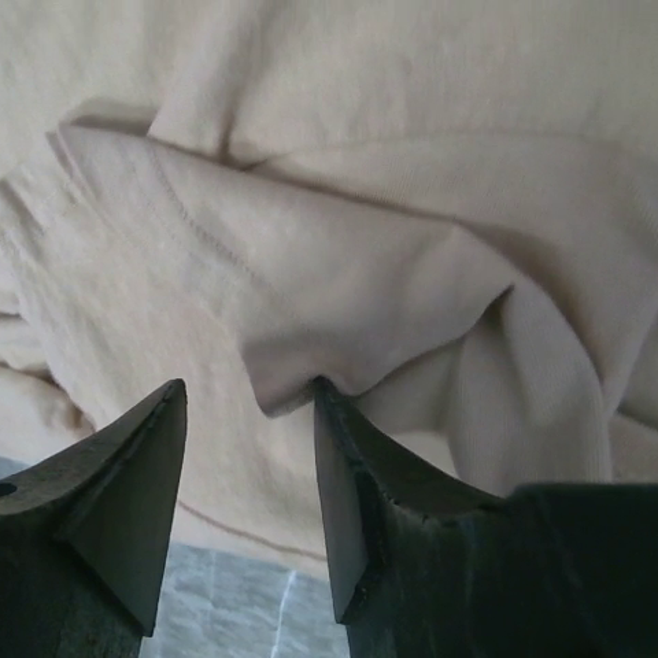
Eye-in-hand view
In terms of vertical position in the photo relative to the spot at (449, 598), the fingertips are further up.
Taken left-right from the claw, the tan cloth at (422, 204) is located 42 mm to the right.
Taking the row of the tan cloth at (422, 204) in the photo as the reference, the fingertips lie below it.
